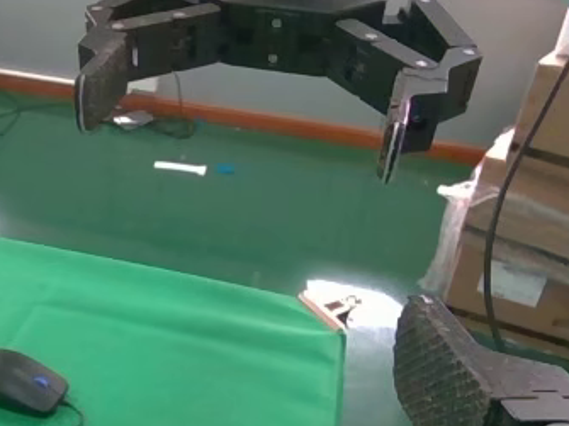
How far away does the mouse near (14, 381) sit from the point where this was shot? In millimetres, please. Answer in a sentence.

The mouse near (14, 381) is at a depth of 634 mm.

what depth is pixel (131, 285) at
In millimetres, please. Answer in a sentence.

The distance between the lens and pixel (131, 285) is 841 mm.

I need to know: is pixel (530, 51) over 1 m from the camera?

yes

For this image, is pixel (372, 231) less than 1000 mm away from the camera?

no

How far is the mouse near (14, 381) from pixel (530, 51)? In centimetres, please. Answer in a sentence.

The real-world distance between the mouse near (14, 381) and pixel (530, 51) is approximately 235.4 cm.

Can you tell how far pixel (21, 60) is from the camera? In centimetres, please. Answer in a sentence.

Pixel (21, 60) lies at roughly 318.8 cm from the camera.

